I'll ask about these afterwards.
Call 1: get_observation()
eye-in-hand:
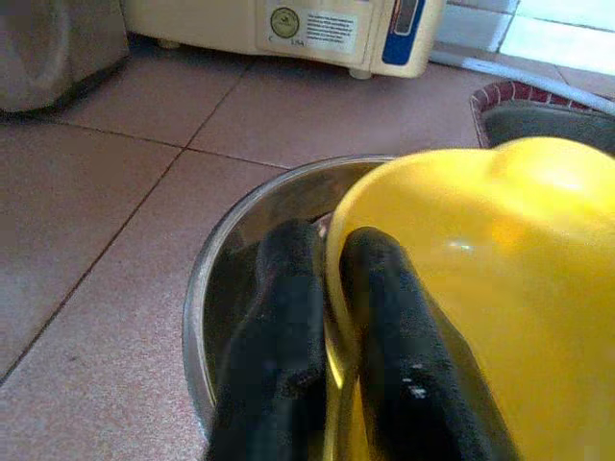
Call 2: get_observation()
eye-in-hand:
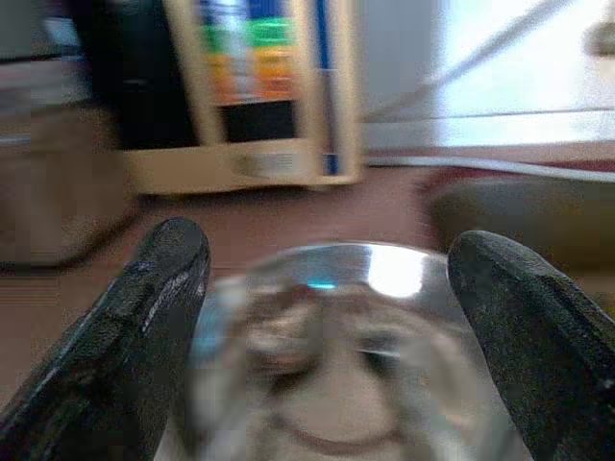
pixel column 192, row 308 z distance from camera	8.6 centimeters
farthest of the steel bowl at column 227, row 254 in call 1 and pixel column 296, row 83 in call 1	pixel column 296, row 83 in call 1
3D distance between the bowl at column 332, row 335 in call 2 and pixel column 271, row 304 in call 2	3.7 centimeters
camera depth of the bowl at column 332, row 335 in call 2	19.7 centimeters
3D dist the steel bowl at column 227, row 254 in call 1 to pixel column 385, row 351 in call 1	10.6 centimeters
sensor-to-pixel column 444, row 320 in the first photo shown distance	6.8 centimeters
